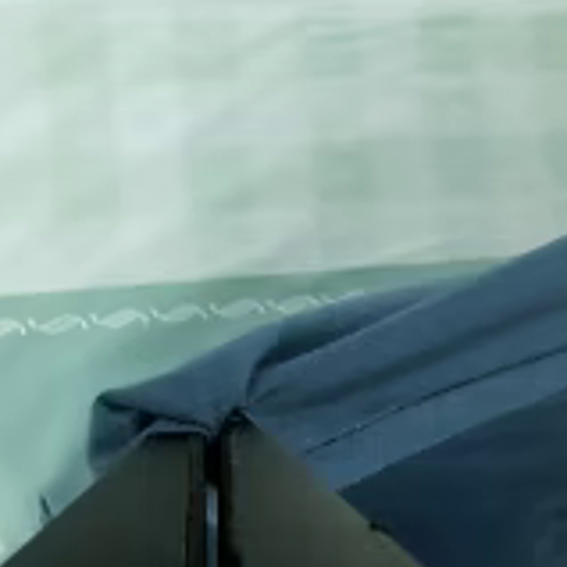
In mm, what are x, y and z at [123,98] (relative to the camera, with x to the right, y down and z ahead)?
(-94, -109, 501)

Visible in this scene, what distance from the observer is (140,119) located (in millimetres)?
502

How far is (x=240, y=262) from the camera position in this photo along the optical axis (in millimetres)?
504

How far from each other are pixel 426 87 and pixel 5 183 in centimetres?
26.4

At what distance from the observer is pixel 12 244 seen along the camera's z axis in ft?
1.555

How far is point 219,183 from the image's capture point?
1.664 ft

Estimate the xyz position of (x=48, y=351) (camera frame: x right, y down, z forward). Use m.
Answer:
(-0.131, 0.038, 0.470)

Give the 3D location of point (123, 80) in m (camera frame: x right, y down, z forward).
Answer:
(-0.094, -0.120, 0.503)

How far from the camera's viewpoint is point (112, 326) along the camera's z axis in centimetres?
48.0

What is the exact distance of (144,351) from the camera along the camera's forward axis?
483 millimetres

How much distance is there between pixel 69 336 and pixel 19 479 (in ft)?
0.272

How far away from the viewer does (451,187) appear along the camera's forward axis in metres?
0.541

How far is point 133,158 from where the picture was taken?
1.632 feet

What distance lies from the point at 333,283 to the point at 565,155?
176 mm

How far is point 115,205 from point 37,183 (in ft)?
0.151

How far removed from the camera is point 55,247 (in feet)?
1.573

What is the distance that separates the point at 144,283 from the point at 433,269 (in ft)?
0.578
